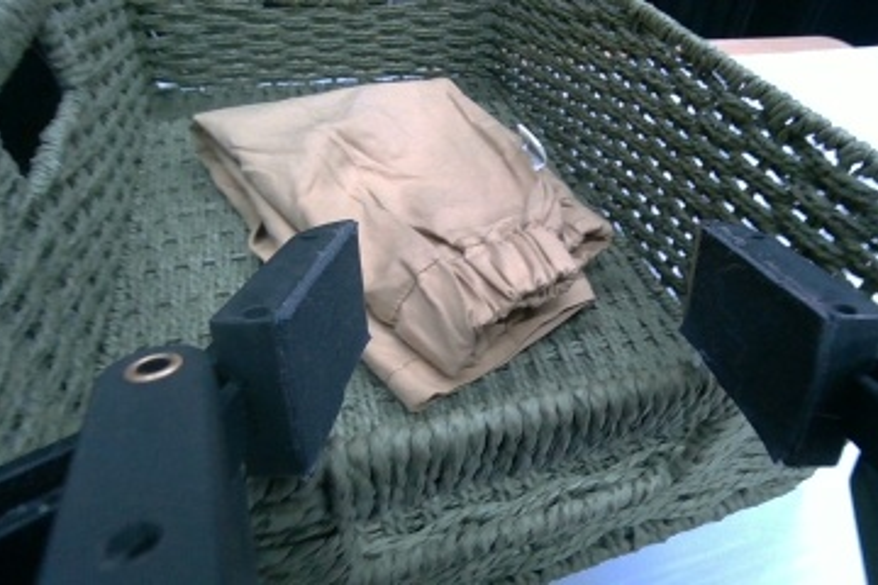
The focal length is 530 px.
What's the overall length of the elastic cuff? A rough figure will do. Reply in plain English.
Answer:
I'd say 47 millimetres.
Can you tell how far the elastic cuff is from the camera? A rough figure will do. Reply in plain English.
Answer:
Approximately 214 millimetres.
